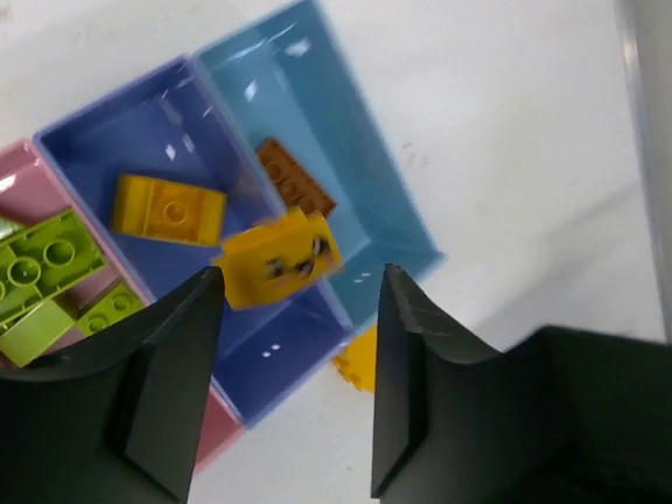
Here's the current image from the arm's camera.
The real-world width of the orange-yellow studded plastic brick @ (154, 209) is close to 3 cm.
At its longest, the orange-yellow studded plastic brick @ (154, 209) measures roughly 6 cm.
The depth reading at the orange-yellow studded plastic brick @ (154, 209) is 25 cm.
